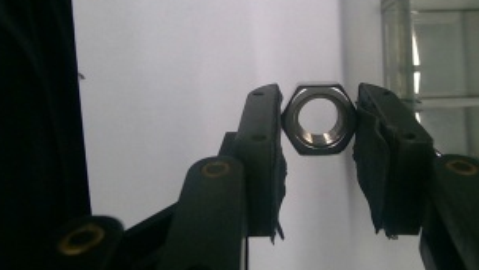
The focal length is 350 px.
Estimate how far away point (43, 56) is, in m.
0.217
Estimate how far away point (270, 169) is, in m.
0.072
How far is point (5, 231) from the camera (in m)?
0.207
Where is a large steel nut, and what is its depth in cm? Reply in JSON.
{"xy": [314, 143], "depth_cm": 8.6}
